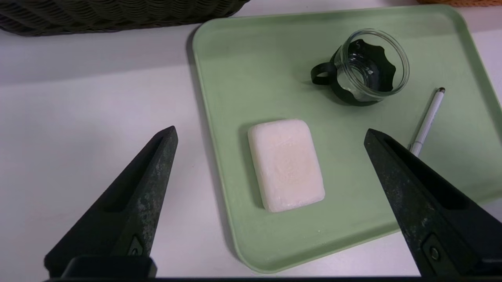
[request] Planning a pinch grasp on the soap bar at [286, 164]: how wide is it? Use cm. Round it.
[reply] 6 cm.
